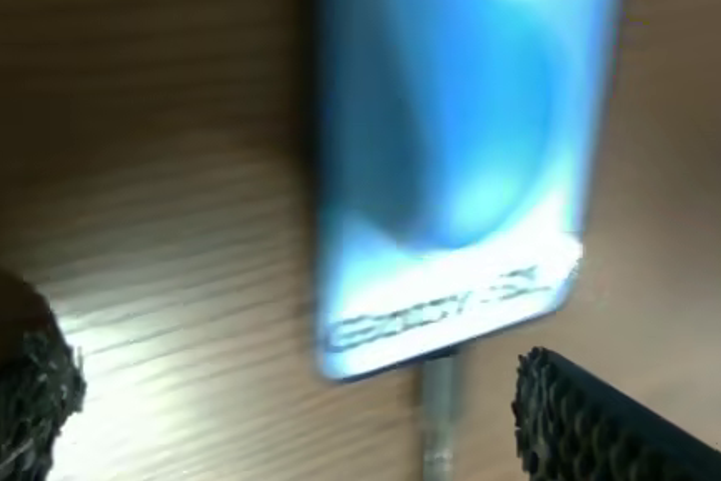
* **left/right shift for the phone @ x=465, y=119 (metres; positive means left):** -0.04
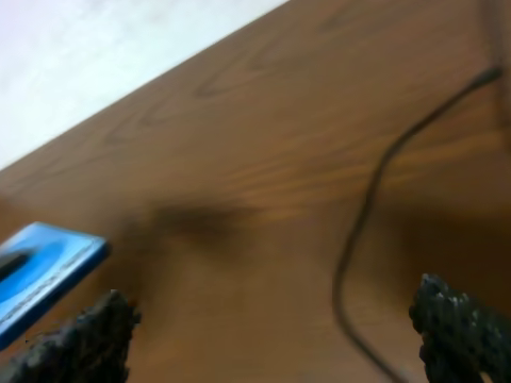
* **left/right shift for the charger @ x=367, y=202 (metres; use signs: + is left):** -0.09
